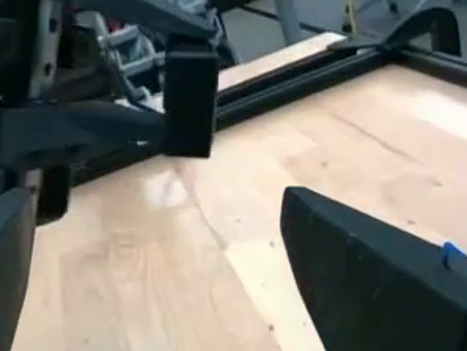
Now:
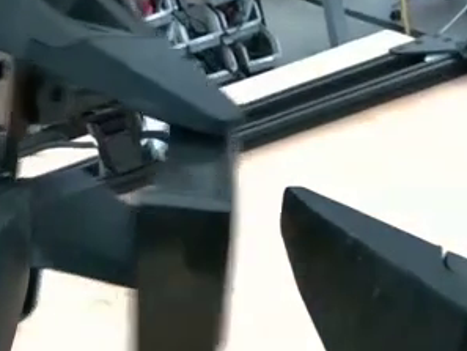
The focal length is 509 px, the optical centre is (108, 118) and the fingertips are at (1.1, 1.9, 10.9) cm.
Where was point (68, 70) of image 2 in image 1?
[111, 10]
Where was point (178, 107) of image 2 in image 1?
[179, 24]
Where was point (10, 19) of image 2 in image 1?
out of view
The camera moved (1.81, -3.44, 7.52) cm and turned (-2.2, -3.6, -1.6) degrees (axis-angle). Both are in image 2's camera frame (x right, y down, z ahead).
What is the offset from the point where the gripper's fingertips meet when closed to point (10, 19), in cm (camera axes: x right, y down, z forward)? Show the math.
In image 1: out of view, so can't triangulate
Depth ≈ 11.9 cm
Right of the camera = (x − centre x) × depth ÷ focal length = (10 − 108) × 11.9 ÷ 509 = -2.3 cm
Down from the camera = (y − centre y) × depth ÷ focal length = (19 − 118) × 11.9 ÷ 509 = -2.3 cm
Offset = (right, down, depth) − fingertips = (-2.3, -2.3, 11.9) − (1.1, 1.9, 10.9) = (-3.4, -4.2, 1.0) cm
Is that point where the fingertips would close? no
